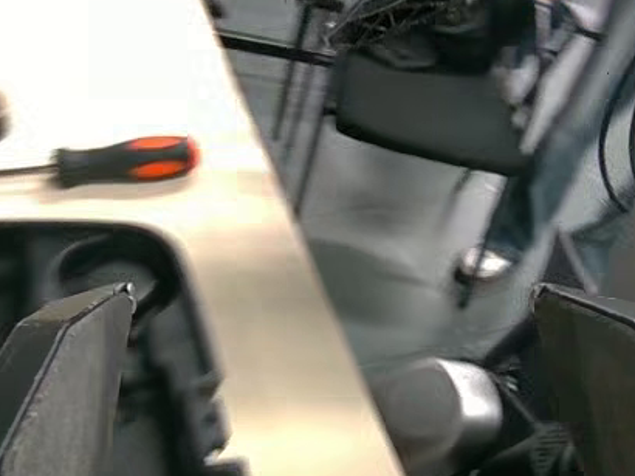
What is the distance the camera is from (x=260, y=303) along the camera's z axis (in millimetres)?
326

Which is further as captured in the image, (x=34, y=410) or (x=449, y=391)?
(x=449, y=391)

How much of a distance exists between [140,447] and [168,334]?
5.2 centimetres

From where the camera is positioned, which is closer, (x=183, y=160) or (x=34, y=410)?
(x=34, y=410)

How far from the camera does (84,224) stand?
0.974ft

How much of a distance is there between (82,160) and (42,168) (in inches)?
1.04

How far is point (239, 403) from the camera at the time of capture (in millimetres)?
271

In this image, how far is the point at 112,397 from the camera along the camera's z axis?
9.1 cm

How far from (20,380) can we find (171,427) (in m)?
0.19

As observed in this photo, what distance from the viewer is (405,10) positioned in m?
0.36

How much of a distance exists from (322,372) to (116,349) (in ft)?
0.71

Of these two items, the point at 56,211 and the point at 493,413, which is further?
the point at 493,413

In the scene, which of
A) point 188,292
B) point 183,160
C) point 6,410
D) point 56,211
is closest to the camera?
point 6,410

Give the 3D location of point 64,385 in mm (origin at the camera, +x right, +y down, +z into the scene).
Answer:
(-30, 17, 70)

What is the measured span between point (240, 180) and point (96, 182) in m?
0.09

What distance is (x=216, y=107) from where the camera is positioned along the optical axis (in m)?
0.46

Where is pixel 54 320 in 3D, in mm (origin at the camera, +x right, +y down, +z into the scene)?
(-33, 10, 74)

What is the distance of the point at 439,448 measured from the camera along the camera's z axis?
44.3 centimetres

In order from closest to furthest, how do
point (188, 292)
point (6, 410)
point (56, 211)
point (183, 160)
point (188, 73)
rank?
point (6, 410), point (188, 292), point (56, 211), point (183, 160), point (188, 73)

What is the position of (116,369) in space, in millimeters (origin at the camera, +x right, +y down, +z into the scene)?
(-31, 20, 93)

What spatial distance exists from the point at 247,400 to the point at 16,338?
0.21 meters

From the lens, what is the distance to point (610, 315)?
8.3 cm

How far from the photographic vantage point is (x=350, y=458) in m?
0.27
